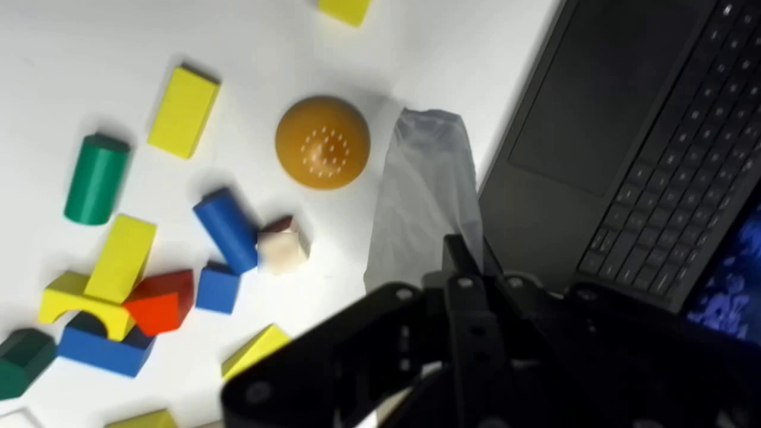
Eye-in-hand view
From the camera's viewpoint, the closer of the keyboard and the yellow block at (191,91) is the yellow block.
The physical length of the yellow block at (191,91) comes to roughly 6cm.
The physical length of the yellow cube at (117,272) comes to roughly 7cm.
